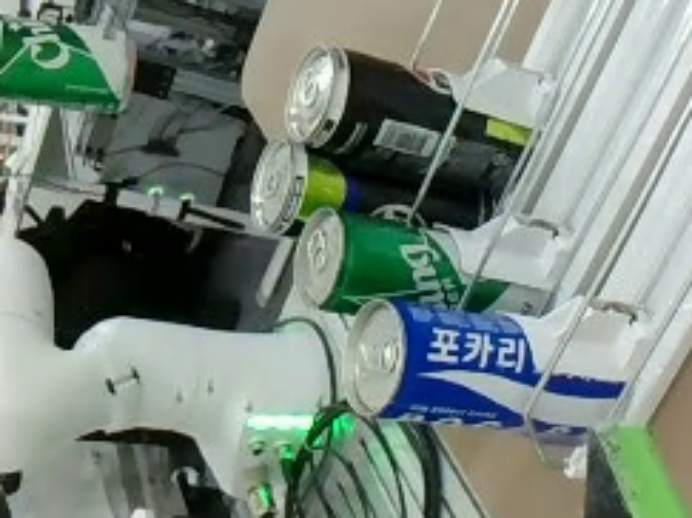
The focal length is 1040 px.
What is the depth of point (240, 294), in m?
3.288
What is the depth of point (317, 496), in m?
1.041
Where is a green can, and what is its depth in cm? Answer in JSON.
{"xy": [357, 260], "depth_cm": 49.6}
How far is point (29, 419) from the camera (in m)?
0.864
